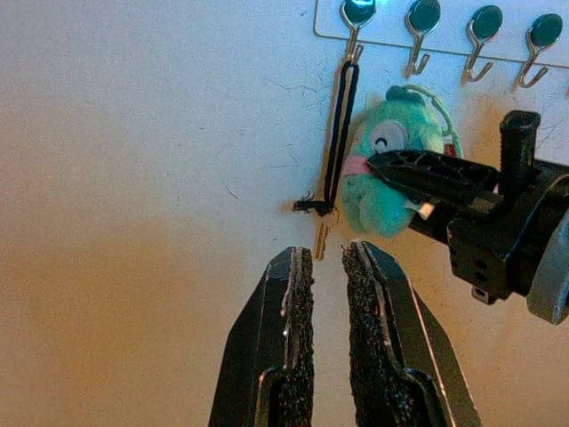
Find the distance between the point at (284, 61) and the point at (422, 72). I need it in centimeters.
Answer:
9
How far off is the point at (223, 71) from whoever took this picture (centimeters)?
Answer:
22
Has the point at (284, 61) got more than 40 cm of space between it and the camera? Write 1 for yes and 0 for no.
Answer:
0
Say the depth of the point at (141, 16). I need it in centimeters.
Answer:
20
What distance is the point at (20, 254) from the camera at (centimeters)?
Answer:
25
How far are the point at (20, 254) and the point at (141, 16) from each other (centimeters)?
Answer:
18
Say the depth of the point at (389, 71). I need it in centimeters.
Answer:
23
